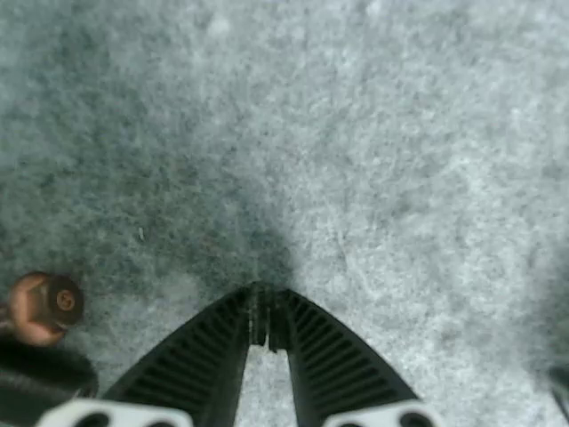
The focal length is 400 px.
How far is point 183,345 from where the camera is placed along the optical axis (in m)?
0.089

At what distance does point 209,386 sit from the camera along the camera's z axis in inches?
3.28

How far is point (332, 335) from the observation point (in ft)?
0.323

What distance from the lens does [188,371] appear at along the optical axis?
84 mm

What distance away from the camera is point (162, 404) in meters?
0.076

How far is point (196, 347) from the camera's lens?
9.0 centimetres

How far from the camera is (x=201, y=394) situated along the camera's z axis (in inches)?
3.17

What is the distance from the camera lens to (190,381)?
3.24 inches

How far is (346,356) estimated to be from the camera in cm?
9.2
